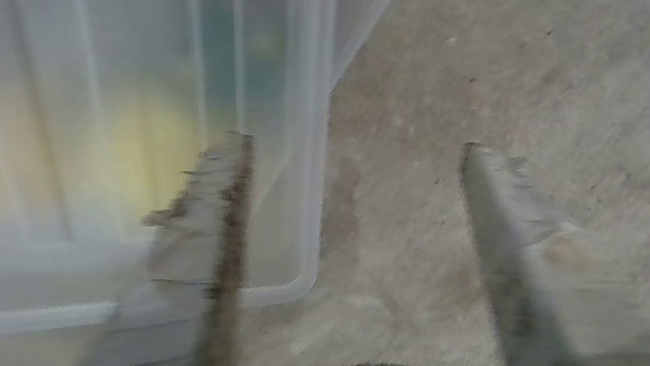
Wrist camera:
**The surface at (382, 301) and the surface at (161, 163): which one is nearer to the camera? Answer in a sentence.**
The surface at (161, 163) is closest.

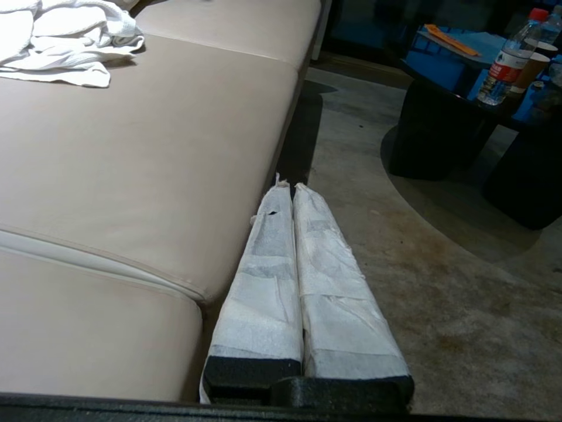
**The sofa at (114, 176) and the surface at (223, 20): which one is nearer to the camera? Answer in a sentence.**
The sofa at (114, 176) is closest.

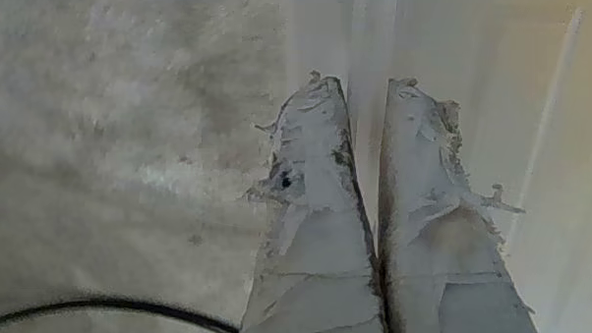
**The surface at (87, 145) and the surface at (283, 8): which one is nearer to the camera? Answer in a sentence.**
The surface at (283, 8) is closest.

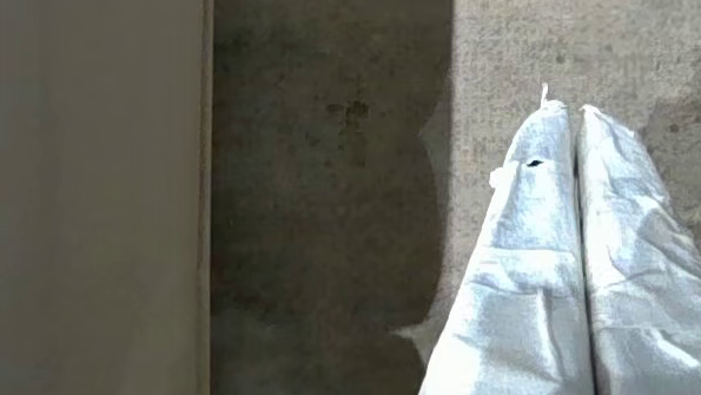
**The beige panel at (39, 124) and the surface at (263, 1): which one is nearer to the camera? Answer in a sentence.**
The beige panel at (39, 124) is closest.

